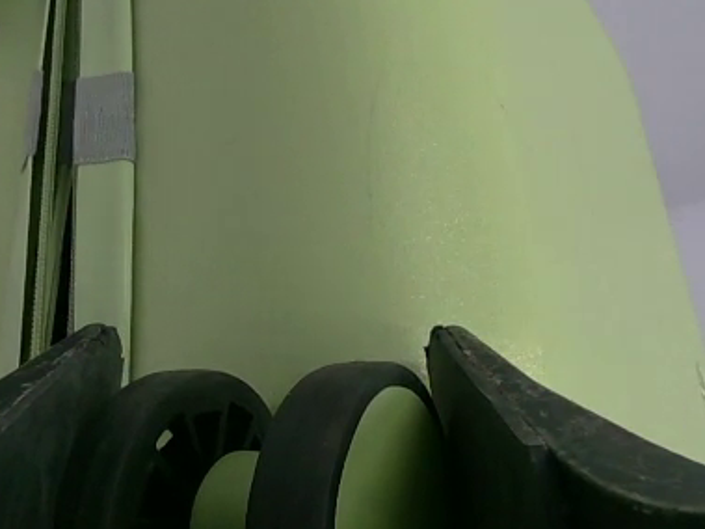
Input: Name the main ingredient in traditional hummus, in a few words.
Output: Chickpeas
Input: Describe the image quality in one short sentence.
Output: The image is somewhat soft and grainy, with a mild sheen on the large smooth surface.
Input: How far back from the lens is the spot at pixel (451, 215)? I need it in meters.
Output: Approximately 0.196m.
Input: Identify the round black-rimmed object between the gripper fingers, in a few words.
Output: A double caster wheel
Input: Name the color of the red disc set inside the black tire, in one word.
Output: Green
